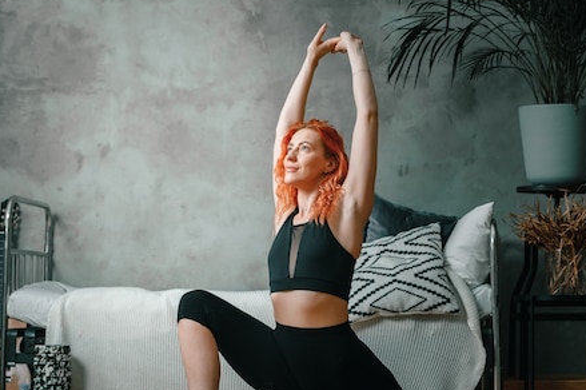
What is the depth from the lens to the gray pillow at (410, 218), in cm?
435.5
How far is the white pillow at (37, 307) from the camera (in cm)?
405.5
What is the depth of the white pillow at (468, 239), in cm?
404.7
